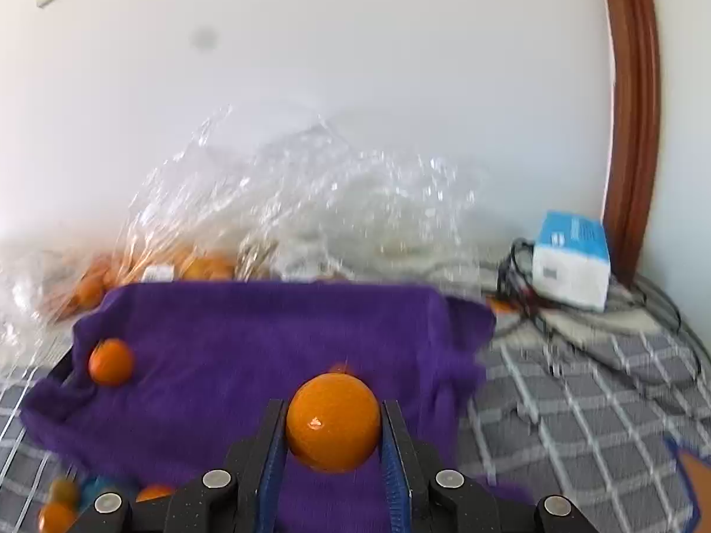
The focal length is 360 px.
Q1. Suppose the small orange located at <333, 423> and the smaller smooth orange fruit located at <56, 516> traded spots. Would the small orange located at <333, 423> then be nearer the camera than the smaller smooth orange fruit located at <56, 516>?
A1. no

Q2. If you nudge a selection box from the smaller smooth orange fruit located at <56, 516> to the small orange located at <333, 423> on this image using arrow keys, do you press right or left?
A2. right

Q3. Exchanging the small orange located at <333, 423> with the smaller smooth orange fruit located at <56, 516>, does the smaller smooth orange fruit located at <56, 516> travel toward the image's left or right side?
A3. right

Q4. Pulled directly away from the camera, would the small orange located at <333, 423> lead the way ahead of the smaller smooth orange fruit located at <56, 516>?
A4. no

